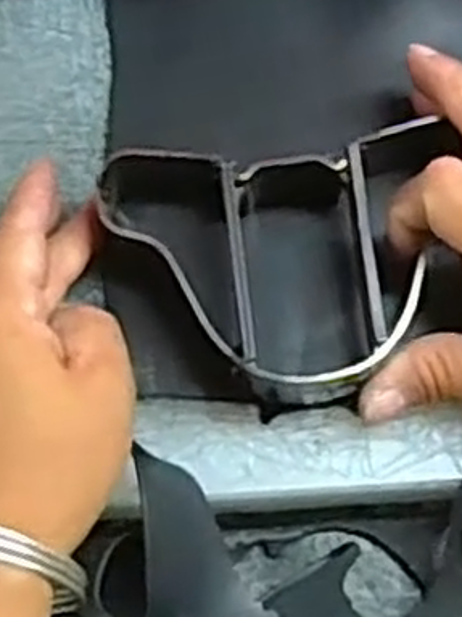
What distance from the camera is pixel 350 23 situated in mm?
445

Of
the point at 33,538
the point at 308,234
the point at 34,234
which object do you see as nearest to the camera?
the point at 33,538

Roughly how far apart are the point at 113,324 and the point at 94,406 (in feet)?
0.115

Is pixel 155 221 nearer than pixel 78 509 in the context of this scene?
No

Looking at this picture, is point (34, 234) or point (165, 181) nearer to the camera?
point (34, 234)

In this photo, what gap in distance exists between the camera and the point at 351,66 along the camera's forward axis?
1.432 ft

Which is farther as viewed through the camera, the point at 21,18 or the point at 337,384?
the point at 21,18

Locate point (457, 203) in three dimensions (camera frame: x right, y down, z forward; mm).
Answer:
(73, -34, 356)

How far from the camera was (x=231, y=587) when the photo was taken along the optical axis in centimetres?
38.5

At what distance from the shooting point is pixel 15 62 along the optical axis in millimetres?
452

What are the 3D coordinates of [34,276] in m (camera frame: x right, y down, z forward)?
(-0.064, -0.011, 0.367)

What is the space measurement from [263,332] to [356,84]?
10.7cm

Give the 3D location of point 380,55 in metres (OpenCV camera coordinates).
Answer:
(0.060, -0.101, 0.437)

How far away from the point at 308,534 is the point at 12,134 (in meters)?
0.193

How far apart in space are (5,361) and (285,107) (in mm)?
158

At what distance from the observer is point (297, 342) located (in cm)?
40.4

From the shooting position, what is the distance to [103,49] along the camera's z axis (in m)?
0.452

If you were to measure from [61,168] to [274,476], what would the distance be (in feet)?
0.477

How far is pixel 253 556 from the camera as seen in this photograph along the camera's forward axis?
41.4 centimetres

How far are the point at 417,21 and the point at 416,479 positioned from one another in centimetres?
18.6

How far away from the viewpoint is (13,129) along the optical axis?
17.39 inches

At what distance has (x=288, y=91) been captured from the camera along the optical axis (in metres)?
0.435

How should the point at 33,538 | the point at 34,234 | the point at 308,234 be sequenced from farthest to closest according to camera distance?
1. the point at 308,234
2. the point at 34,234
3. the point at 33,538
